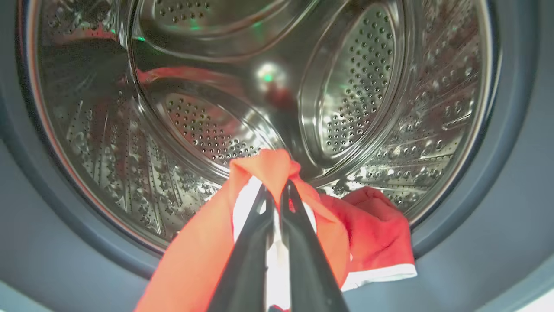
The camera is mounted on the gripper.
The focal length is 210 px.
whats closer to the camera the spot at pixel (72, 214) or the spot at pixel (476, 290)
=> the spot at pixel (476, 290)
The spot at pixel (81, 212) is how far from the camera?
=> approx. 6.8 inches
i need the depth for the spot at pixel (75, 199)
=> approx. 6.8 inches
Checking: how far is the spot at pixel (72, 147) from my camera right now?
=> approx. 7.4 inches
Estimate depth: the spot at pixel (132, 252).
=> approx. 7.7 inches
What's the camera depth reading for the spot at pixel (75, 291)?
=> approx. 5.8 inches
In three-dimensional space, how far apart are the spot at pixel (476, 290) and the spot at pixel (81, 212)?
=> approx. 11.4 inches
